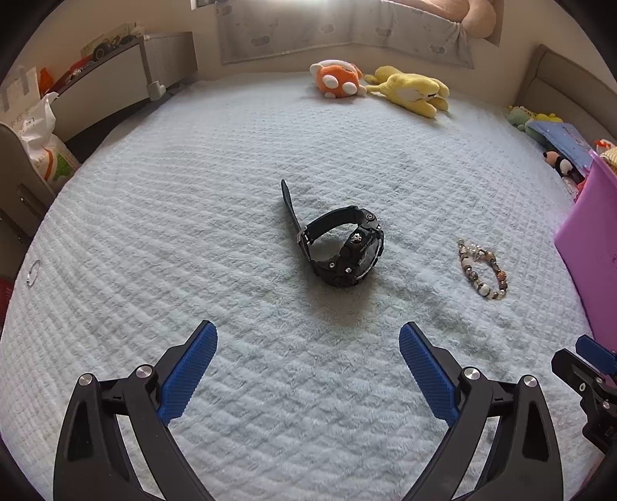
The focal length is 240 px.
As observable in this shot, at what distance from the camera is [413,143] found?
1.164 ft

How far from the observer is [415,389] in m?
0.142

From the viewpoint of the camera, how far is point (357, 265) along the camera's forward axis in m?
0.172

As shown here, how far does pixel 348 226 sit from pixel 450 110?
0.679m

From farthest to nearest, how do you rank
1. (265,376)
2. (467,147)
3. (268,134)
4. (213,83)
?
(213,83) > (467,147) > (268,134) > (265,376)

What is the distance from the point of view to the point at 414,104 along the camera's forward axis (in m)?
0.455

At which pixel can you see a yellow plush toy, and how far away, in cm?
(410, 90), 43.1 cm

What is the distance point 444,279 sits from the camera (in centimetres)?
19.7

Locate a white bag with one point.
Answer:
(37, 147)

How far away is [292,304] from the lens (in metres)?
0.186

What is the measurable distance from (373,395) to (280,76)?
0.907 m

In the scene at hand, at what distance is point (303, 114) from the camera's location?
41.2 centimetres

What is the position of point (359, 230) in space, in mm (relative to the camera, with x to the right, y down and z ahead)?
(37, -21, 174)

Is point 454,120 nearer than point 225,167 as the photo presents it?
No

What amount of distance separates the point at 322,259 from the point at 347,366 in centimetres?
9.5

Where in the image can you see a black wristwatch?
(342,246)

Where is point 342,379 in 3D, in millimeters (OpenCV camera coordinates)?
(23, 85, 150)

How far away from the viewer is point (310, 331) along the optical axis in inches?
6.80

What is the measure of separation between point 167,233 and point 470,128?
730 millimetres

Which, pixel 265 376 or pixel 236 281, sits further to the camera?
pixel 236 281

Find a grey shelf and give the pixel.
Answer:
(115, 76)

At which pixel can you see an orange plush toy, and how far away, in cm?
(340, 78), 44.9 cm

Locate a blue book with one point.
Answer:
(559,142)
